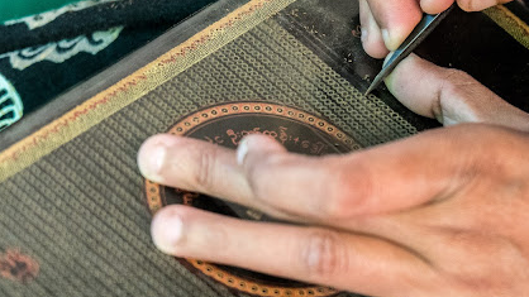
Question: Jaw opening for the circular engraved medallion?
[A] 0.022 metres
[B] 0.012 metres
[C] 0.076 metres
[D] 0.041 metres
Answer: [C]

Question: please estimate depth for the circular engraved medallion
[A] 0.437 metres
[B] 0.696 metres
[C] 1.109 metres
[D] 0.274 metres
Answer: [A]

